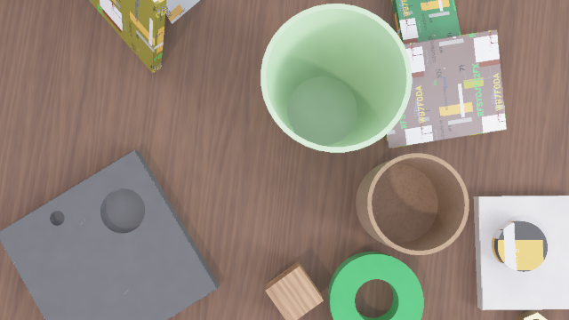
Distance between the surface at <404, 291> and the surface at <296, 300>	8 cm
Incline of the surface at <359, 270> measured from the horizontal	0 degrees
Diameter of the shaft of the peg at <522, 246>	4 cm
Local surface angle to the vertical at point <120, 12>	20 degrees
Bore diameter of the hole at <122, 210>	3 cm
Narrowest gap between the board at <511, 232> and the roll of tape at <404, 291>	5 cm
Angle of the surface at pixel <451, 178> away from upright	1 degree
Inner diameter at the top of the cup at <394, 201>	6 cm
